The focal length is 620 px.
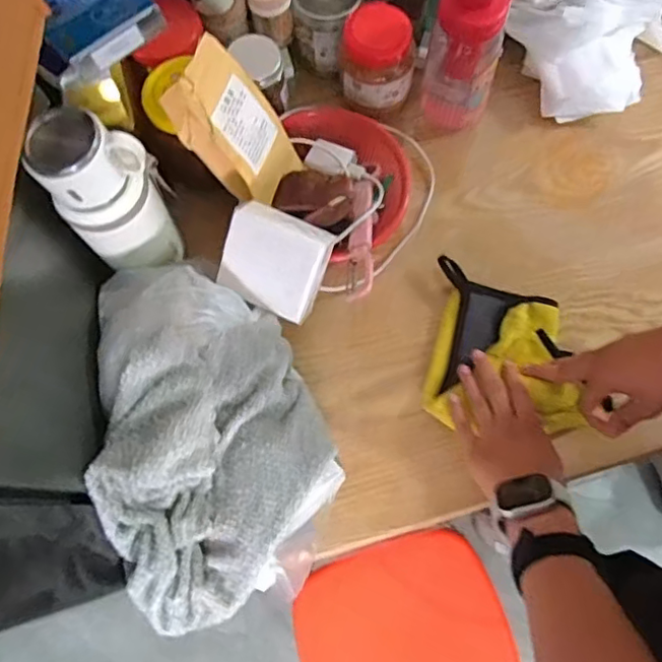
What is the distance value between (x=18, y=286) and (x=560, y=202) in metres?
0.572

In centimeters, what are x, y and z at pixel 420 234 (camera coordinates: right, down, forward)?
(10.2, -11.0, 69.1)

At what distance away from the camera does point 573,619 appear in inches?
15.01

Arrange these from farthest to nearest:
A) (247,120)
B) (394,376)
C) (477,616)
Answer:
1. (477,616)
2. (394,376)
3. (247,120)

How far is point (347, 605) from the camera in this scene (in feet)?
2.836

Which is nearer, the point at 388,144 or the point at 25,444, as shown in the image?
the point at 25,444

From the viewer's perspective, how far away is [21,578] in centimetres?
49.7

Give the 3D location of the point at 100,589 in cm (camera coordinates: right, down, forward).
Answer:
(-18.0, 20.0, 49.6)

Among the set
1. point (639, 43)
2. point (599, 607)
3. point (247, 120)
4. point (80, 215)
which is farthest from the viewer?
point (639, 43)

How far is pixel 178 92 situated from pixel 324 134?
0.198 m

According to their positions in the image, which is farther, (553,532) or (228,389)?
(228,389)

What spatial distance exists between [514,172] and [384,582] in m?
0.584

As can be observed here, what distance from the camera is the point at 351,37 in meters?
0.641

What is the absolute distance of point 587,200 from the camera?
27.33 inches

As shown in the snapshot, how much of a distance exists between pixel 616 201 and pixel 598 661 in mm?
507

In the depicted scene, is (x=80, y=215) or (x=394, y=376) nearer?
(x=80, y=215)

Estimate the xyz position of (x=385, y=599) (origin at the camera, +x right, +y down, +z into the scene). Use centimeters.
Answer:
(7.6, 37.1, 87.5)

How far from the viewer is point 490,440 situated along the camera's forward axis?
56.3 cm

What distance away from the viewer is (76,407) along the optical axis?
0.525m

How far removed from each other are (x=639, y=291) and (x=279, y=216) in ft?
1.295

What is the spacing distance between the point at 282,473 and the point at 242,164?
286mm

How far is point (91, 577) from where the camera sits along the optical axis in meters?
0.497

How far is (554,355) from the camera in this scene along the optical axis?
631 mm
